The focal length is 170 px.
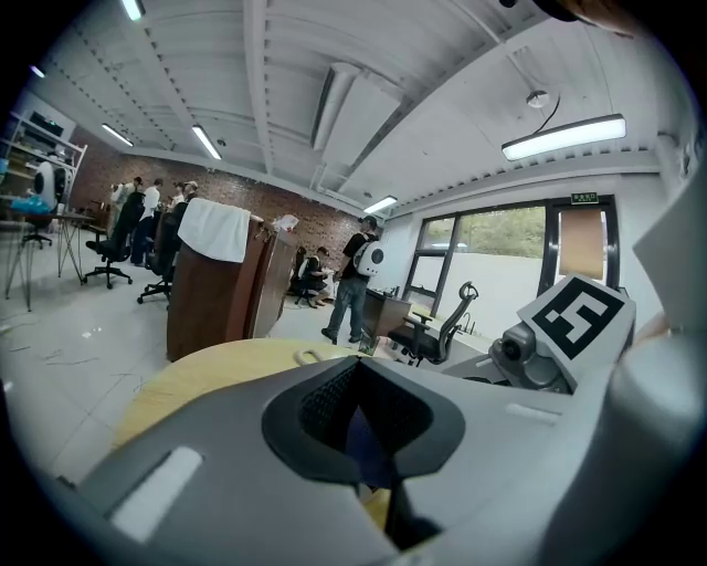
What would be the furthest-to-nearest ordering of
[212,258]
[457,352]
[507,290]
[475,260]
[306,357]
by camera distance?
1. [475,260]
2. [507,290]
3. [457,352]
4. [212,258]
5. [306,357]

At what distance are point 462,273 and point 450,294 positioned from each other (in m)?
0.423

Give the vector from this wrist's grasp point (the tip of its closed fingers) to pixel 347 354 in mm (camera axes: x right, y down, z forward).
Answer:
(-30, 168, 349)

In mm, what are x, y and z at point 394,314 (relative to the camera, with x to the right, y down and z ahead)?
(550, 496, 2226)

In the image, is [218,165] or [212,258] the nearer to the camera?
[212,258]

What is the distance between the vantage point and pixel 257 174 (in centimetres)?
340.8

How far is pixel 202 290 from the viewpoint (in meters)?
0.619

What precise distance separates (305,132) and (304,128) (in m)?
0.069

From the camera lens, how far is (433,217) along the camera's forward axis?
338.3cm

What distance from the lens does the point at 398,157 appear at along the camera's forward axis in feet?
7.396

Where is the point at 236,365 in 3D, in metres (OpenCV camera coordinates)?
(-0.232, 0.171, 0.266)

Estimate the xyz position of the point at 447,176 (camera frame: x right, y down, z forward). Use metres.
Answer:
(1.533, -1.688, 2.284)

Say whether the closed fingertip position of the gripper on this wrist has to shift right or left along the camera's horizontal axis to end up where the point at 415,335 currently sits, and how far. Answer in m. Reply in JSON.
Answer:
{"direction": "right", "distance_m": 0.497}

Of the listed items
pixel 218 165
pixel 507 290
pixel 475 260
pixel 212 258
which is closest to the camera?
pixel 212 258

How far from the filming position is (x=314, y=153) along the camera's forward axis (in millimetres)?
2580

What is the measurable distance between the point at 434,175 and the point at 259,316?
10.290 ft

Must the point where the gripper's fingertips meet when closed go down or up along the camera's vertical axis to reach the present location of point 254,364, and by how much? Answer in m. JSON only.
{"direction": "down", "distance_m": 0.124}

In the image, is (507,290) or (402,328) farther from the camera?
(507,290)

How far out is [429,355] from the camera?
4.134 ft

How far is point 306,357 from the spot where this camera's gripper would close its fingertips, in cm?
32.8

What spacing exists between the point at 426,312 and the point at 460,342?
55.89 inches

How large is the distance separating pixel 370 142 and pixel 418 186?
1306mm

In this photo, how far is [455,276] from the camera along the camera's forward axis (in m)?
2.685

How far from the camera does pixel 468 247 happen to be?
8.404 feet

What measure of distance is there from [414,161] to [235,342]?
3020 mm

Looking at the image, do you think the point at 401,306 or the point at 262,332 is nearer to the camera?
the point at 262,332

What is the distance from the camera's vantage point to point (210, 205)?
0.566 meters
